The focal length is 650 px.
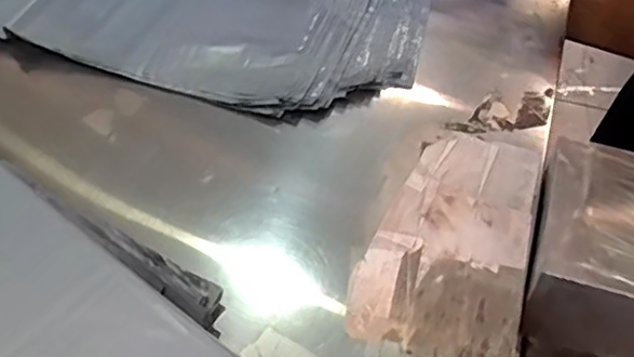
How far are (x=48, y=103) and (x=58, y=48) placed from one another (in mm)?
100

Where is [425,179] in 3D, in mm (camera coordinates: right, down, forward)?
(159, 0, 946)

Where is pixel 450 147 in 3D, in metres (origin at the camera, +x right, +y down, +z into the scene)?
(0.208, -0.048, 0.996)

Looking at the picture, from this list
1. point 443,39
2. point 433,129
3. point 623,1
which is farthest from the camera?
point 443,39

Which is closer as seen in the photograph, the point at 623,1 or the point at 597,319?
the point at 597,319

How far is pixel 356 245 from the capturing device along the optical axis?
0.887 m

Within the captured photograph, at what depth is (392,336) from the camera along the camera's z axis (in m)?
0.793

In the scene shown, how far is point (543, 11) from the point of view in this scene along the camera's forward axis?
48.81 inches

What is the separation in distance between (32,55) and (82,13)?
0.114 meters

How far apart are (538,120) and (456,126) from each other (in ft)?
0.450

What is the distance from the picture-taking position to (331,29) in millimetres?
1153

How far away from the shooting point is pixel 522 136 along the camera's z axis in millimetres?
1016

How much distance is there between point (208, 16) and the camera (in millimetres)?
1157

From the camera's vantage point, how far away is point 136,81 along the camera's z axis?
107.2cm

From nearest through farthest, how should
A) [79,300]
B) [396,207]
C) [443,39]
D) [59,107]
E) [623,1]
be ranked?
[79,300]
[396,207]
[59,107]
[623,1]
[443,39]

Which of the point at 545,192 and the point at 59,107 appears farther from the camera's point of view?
the point at 59,107

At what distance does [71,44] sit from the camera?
3.646ft

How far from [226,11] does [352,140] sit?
1.192 ft

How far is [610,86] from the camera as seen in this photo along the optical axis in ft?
7.735

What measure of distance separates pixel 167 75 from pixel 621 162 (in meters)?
0.706

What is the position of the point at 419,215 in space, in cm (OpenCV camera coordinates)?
(14.5, 5.2, 91.0)

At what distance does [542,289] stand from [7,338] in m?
0.604
